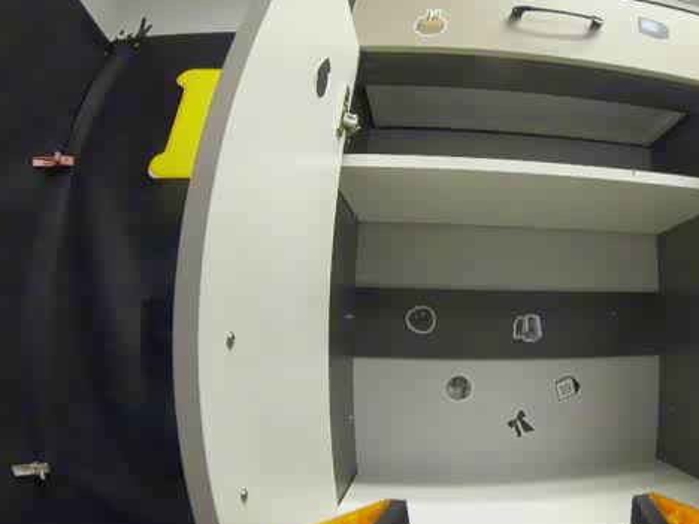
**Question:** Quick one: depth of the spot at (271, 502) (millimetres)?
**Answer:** Roughly 285 mm from the viewpoint.

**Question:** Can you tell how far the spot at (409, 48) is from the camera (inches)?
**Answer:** Around 20.7 in.

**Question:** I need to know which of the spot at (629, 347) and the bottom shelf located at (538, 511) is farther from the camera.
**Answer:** The spot at (629, 347) is more distant.

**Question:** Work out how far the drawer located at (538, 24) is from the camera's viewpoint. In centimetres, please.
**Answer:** Depth: 49.7 cm.

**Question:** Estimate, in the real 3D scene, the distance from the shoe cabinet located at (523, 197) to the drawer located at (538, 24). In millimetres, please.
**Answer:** About 258 mm.

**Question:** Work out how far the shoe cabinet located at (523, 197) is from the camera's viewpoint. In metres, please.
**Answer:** It's roughly 0.561 m from the lens.

